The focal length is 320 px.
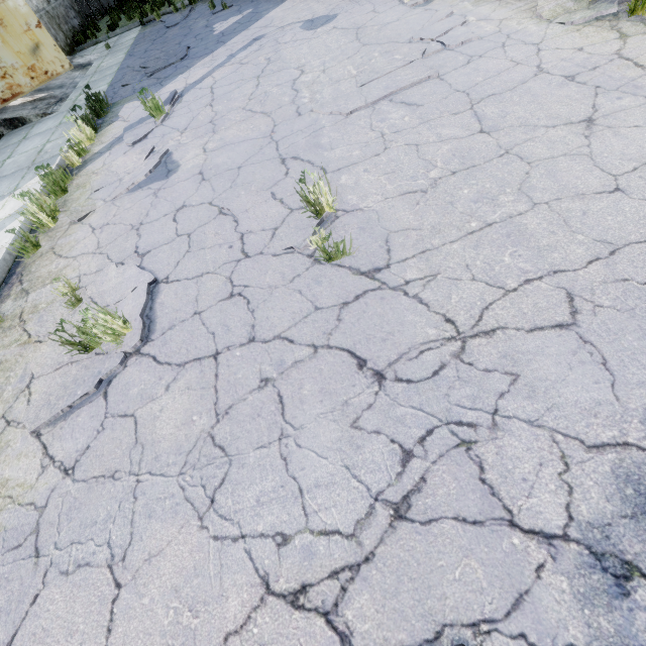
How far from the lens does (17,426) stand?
2746 millimetres

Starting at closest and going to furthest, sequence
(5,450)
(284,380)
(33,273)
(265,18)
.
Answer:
(284,380), (5,450), (33,273), (265,18)

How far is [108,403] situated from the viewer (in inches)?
104

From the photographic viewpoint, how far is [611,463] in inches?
63.5

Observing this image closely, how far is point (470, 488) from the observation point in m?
1.70

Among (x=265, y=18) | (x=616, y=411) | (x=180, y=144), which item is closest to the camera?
(x=616, y=411)

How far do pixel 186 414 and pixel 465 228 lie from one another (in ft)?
8.78

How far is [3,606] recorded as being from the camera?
197 centimetres

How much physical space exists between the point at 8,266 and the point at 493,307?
5.81 m

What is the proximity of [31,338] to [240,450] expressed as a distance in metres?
2.86

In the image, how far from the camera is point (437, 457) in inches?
71.7

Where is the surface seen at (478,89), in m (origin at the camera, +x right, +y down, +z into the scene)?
(1.88, -2.81, 3.88)

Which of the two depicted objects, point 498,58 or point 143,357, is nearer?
point 143,357

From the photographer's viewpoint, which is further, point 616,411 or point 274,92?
point 274,92

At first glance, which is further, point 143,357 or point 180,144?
point 180,144

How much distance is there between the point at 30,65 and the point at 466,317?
502 inches

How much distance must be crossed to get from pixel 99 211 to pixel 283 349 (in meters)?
4.03

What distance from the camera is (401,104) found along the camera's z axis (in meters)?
4.15

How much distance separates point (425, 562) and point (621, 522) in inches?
36.0

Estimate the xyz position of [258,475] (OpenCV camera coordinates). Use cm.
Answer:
(-40, 95, 201)

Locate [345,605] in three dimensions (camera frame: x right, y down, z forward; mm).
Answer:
(110, 1371, 1569)

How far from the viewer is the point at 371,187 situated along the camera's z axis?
11.0ft

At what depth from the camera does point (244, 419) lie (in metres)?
2.25
